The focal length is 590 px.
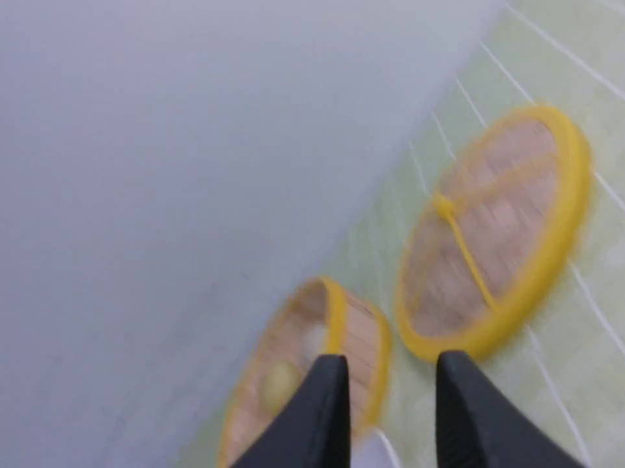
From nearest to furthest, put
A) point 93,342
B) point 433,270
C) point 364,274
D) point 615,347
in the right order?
point 615,347 → point 433,270 → point 364,274 → point 93,342

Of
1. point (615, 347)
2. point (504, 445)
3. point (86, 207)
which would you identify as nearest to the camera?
point (504, 445)

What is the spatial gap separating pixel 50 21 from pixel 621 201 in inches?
24.65

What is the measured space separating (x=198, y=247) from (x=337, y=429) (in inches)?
30.52

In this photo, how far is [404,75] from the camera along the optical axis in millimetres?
735

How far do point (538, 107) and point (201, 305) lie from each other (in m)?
0.59

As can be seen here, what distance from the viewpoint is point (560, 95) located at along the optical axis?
48.7cm

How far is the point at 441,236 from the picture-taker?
48.0 centimetres

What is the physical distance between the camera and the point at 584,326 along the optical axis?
337mm

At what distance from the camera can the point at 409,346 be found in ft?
1.59

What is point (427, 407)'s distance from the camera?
1.453 ft

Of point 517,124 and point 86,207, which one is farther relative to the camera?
point 86,207

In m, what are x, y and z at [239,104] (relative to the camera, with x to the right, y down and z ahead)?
(-0.090, -0.161, 0.752)

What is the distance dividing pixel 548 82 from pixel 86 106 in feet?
1.74

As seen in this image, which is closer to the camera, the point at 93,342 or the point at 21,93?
the point at 21,93

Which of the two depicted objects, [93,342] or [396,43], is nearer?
[396,43]

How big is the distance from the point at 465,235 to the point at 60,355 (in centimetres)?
70.7

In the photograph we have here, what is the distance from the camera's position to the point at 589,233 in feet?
1.22

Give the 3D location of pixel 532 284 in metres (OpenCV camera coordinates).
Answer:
(0.146, 0.033, 0.380)

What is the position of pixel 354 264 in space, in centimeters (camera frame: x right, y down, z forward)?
(5.3, 3.8, 74.5)

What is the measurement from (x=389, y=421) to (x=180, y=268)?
0.47 metres

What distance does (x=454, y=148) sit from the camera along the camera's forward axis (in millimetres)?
636

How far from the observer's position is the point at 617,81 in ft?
1.39
